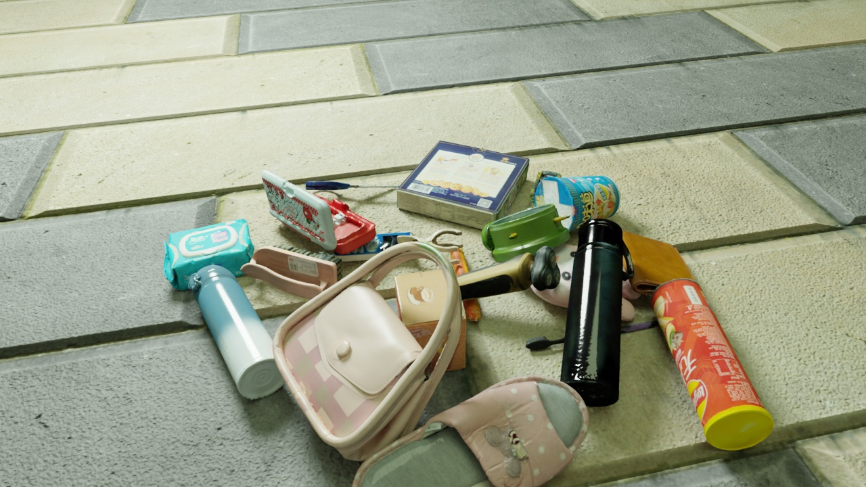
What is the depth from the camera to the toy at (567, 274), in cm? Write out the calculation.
Opposite edges: (555, 248), (638, 297)
Physical span across the view ≈ 13.7 cm
Span in the image = √((638 - 555)² + (297 - 248)²) = 96 px
Focal length ≈ 620 px
Depth = focal length · physical span / span in the image = 620 · 13.7 / 96 = 88.5 cm
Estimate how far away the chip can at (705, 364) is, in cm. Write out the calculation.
Opposite edges: (660, 285), (751, 447)
Physical span across the view ≈ 22.5 cm
Span in the image = √((751 - 660)² + (447 - 285)²) = 186 px
Depth = focal length · physical span / span in the image = 620 · 22.5 / 186 = 75.0 cm
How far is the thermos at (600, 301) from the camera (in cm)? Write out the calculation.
Opposite edges: (609, 220), (588, 406)
Physical span across the view ≈ 23.6 cm
Span in the image = √((609 - 588)² + (406 - 220)²) = 187 px
Depth = focal length · physical span / span in the image = 620 · 23.6 / 187 = 78.2 cm
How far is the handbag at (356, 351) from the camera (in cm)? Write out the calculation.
Opposite edges: (293, 399), (459, 290)
Physical span across the view ≈ 22.5 cm
Span in the image = √((459 - 293)² + (399 - 290)²) = 199 px
Depth = focal length · physical span / span in the image = 620 · 22.5 / 199 = 70.1 cm
